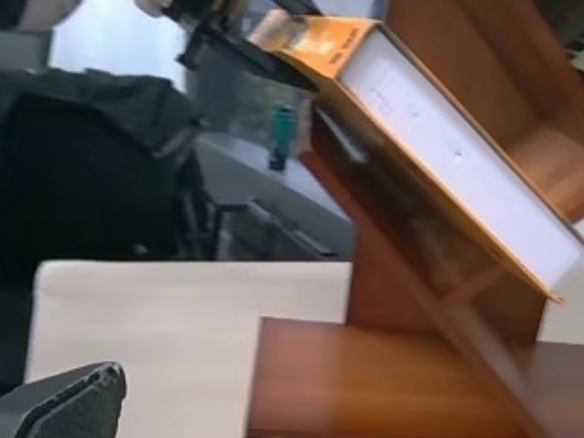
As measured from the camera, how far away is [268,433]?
46.3cm

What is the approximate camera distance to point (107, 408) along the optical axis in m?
0.095

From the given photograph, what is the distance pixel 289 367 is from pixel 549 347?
0.220 metres

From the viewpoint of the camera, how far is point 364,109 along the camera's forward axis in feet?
1.186

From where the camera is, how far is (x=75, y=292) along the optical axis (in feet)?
2.216

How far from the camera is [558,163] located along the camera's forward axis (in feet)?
1.577

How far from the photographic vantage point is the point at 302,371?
1.770ft

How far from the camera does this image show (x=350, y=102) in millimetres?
369

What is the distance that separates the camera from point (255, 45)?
17.72 inches

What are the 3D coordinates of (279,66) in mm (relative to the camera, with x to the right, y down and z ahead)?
(-7, -86, 431)

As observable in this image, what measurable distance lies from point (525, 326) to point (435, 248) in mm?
161

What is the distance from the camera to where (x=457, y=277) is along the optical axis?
448 mm

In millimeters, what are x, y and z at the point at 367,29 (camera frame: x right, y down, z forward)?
(36, -88, 356)

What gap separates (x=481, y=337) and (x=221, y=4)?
269 mm

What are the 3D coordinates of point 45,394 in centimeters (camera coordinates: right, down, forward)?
(-2.8, 2.0, 8.3)

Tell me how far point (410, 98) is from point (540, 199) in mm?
85

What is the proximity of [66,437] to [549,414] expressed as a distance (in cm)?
47.2
